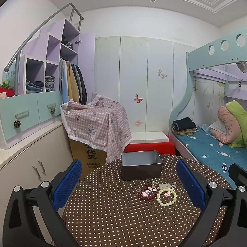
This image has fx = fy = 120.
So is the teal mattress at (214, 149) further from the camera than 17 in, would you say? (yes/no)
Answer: Yes.
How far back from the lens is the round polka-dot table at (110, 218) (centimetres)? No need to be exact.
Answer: ~23 cm.
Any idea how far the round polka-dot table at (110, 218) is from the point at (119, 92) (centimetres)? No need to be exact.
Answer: ~158 cm.
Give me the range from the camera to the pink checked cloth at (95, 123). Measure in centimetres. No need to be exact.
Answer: ~96 cm.
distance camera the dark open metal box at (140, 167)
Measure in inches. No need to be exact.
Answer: ~15 in.
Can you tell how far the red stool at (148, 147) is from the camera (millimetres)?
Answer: ~1464 mm.
